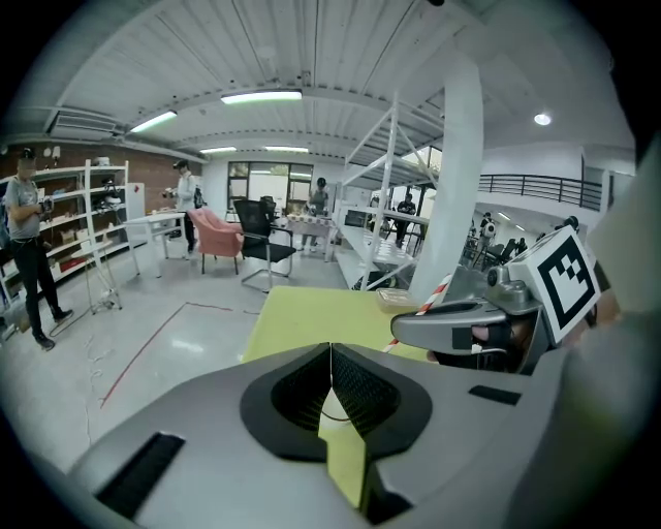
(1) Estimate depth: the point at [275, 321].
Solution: About 43.7 cm
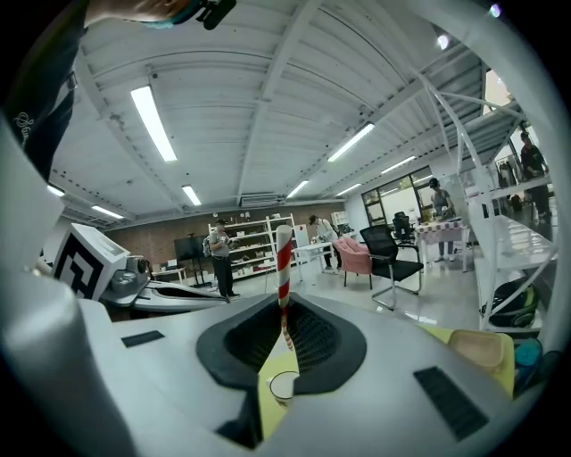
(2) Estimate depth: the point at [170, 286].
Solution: About 13.1 cm
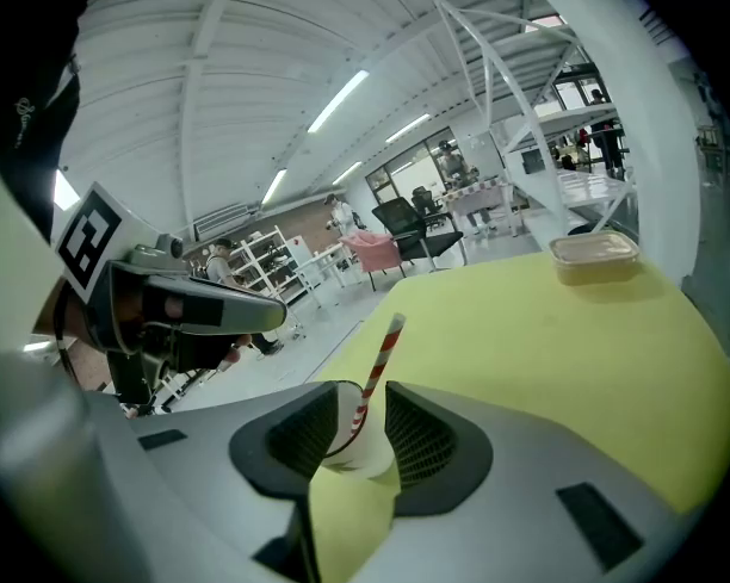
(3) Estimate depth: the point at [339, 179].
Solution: About 473.5 cm
